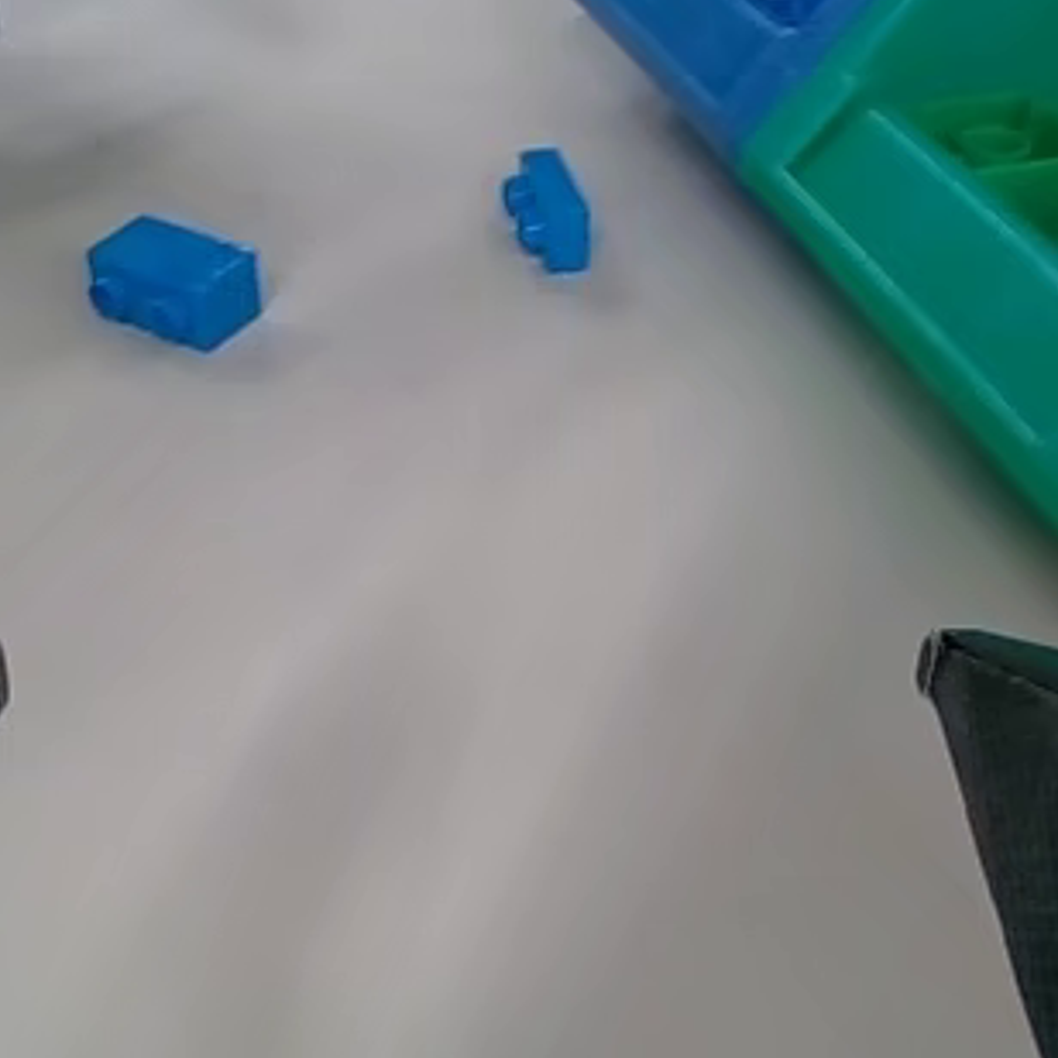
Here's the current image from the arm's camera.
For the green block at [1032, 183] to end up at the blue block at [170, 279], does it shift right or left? left
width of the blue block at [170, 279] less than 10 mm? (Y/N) N
